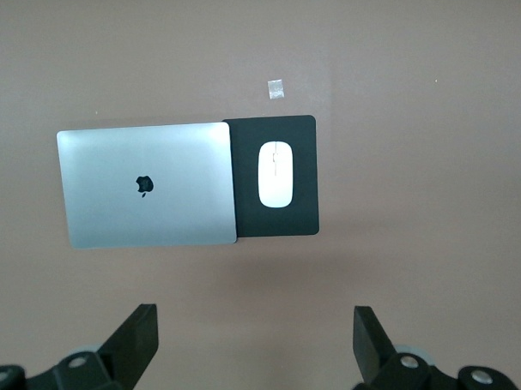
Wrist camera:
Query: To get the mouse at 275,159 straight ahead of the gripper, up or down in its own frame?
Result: Up.
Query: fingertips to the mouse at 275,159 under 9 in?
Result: Nope.
